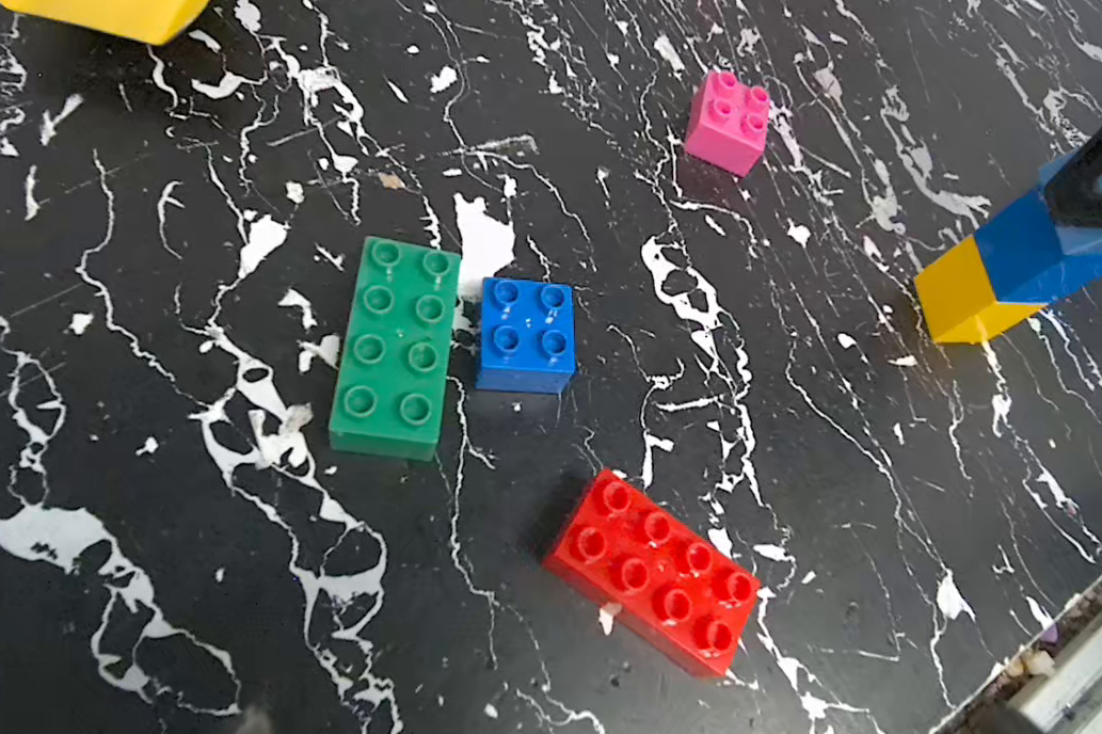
**Question:** Would a finger opening of 6.3 centimetres be too small for the blue brick @ (527, 309)? (yes/no)
**Answer:** No

**Question:** Hey, quick question: would the green brick @ (406, 287) be too wide for the gripper if the fingers open to 5 centimetres? (yes/no)
**Answer:** No

